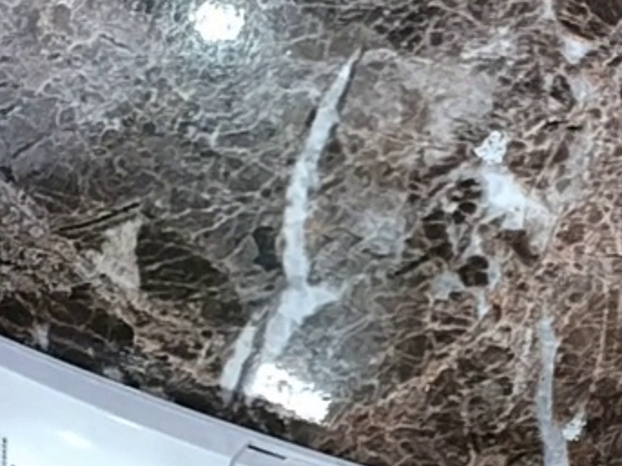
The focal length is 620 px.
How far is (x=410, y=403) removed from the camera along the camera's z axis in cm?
11.5

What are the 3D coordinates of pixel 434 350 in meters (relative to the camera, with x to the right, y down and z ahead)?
(0.023, 0.022, 0.113)

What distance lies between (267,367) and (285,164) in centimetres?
4.0

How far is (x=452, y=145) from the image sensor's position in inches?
4.37

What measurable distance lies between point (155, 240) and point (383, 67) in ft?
0.189

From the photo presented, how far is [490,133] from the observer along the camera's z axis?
0.109 meters

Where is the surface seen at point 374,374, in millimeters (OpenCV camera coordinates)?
(12, 27, 116)

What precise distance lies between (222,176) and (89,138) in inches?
1.30

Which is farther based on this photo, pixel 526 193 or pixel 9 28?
pixel 9 28

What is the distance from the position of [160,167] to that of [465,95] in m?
0.062

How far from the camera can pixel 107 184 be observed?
12.8 cm

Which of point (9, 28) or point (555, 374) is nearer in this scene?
point (555, 374)

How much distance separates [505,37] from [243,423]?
92mm

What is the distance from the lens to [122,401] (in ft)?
0.389

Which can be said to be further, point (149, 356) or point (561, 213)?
point (149, 356)

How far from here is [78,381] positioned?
121 millimetres

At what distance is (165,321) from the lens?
0.415 feet

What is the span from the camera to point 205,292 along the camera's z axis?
0.407ft

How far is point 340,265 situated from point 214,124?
0.123 feet

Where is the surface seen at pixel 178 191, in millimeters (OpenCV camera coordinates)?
(-27, -9, 124)

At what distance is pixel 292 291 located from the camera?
12.0cm
